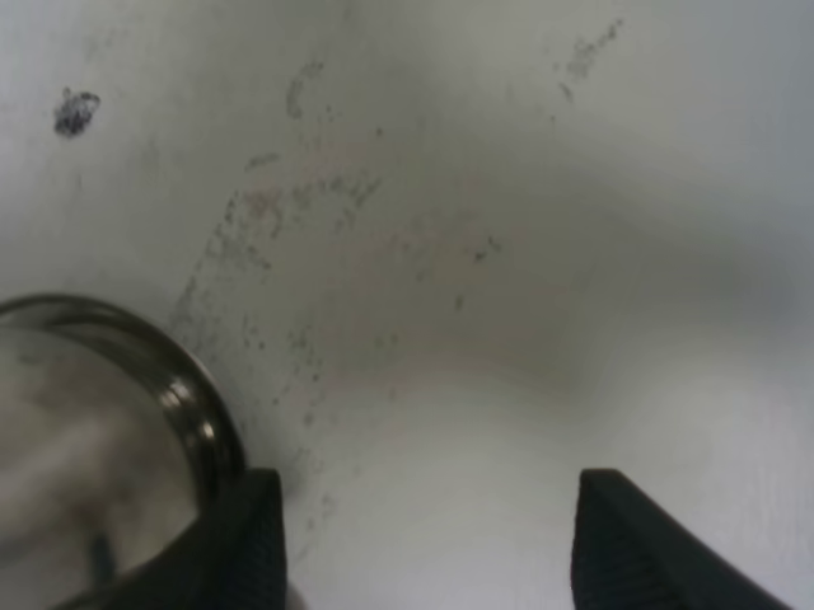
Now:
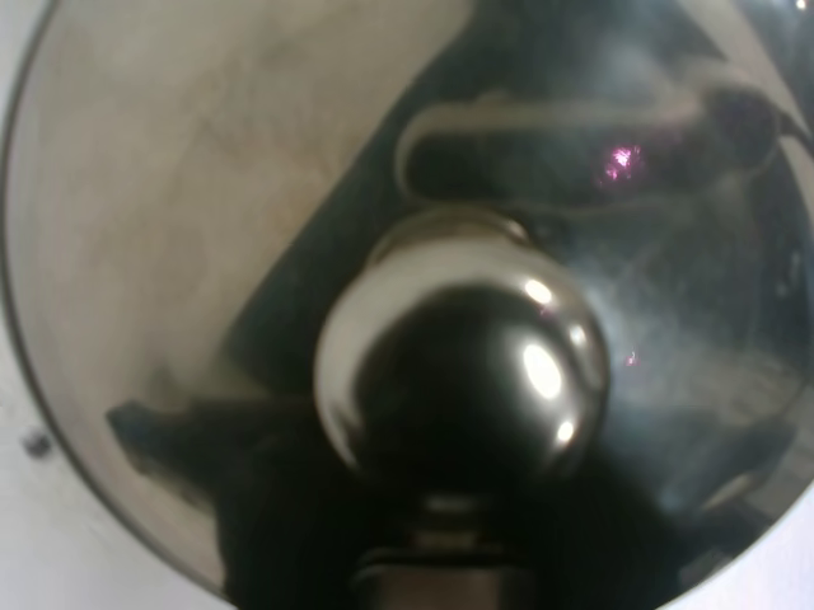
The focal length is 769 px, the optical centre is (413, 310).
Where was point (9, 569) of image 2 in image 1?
out of view
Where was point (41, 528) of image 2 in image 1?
out of view
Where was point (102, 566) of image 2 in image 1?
out of view
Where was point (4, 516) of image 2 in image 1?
out of view
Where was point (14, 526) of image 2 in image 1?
out of view
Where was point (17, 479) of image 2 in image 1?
out of view
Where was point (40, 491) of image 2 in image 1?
out of view
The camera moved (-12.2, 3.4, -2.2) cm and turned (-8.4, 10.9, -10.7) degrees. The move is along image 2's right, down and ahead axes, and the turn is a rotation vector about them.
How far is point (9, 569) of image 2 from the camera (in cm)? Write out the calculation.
Match in image 1: out of view, so can't triangulate
Depth by eye ≈ 25.7 cm
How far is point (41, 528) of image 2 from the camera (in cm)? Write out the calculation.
Match in image 1: out of view, so can't triangulate
Depth by eye ≈ 25.1 cm
